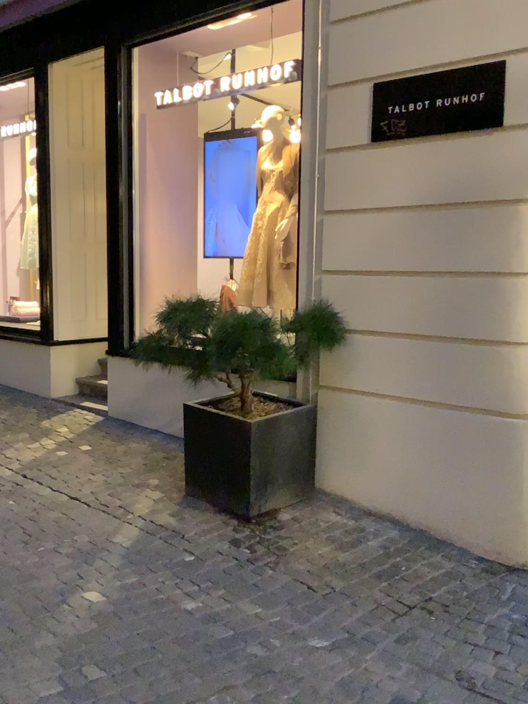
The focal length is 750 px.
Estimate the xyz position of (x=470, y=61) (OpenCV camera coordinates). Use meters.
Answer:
(1.11, -1.56, 4.03)

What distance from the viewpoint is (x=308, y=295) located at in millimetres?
4780

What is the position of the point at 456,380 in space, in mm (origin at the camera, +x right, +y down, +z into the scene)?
(1080, 157, 4247)

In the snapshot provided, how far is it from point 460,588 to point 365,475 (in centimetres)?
110

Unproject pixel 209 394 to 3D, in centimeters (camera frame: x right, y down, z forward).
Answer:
(-34, 26, 465)

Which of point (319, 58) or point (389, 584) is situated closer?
point (389, 584)

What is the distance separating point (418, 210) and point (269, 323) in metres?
1.11

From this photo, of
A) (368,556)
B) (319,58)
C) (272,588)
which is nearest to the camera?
(272,588)

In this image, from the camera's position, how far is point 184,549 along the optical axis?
3.92 metres

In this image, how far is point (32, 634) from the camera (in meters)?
2.88

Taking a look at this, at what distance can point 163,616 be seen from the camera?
3.17 meters

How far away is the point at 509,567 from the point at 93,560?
2.16 meters

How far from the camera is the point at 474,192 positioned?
4083mm

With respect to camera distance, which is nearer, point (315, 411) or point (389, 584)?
point (389, 584)

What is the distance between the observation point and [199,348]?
4177 millimetres

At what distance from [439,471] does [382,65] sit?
7.83ft

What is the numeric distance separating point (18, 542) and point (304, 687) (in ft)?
5.79

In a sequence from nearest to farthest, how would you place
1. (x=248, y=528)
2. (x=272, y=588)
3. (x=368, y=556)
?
(x=272, y=588), (x=368, y=556), (x=248, y=528)

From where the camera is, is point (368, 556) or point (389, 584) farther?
point (368, 556)

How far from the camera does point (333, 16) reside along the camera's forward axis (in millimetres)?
4598

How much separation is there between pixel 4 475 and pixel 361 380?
94.1 inches

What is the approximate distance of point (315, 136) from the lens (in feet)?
15.5

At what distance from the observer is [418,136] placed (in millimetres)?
4281
